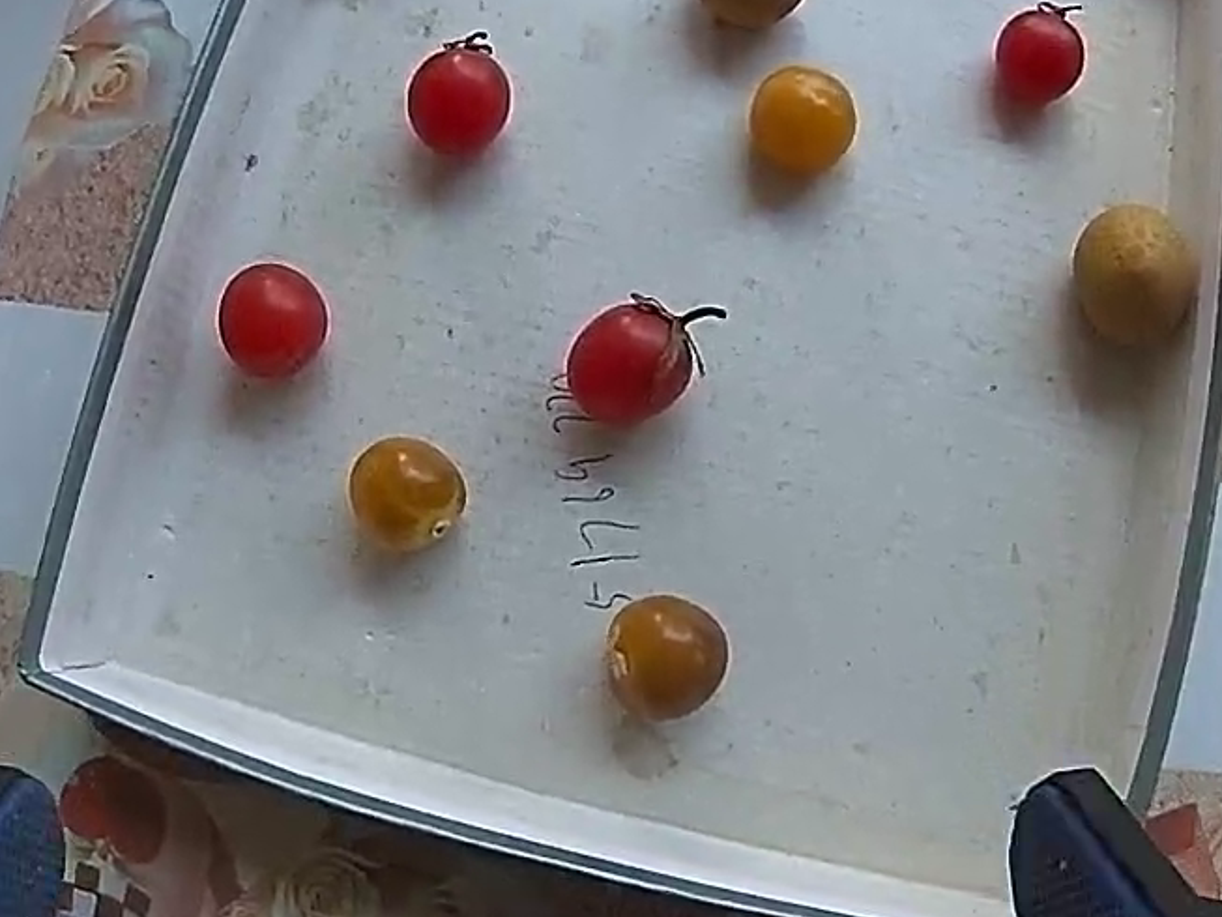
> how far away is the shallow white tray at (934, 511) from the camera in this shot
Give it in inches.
8.6
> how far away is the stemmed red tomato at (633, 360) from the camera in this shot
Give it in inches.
8.3
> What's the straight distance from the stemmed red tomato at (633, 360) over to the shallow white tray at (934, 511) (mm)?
68
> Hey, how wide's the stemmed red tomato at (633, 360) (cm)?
2.2
